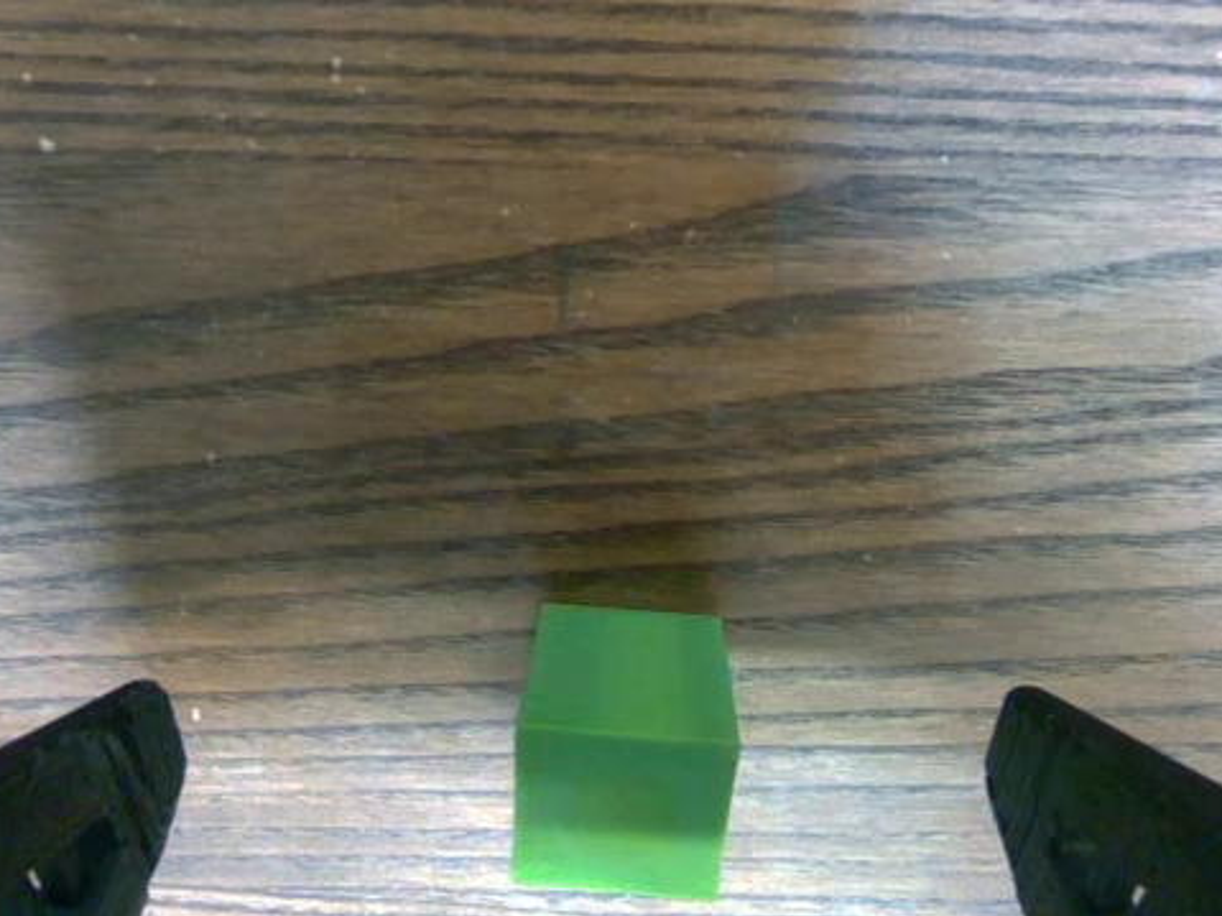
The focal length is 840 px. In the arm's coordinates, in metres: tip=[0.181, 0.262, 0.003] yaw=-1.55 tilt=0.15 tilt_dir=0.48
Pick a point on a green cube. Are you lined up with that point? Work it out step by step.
Green cube: at (628, 748)
Going straight down, the gripper lands at: (588, 724)
Gap right in the picture ≈ 0.005 m
Gap up in the picture ≈ 0.001 m
Picture right, in the arm's axes = (cos(yaw), sin(yaw)) = (cos(-1.55), sin(-1.55)) = (0.021, -1.000)
Picture up, in the arm's axes = (-sin(yaw), cos(yaw)) = (1.000, 0.021)
Move = gap right × picture right + gap up × picture up = 0.005 × (0.021, -1.000) + 0.001 × (1.000, 0.021) = (0.001, -0.005) m
Goal = tip + move = (0.181, 0.262) + (0.001, -0.005) = (0.182, 0.257) m
Distance to move = √(0.001² + (-0.005)²) = 0.005 m
Lined up (within 0.02 m)? 0.005 < 0.02, so yes
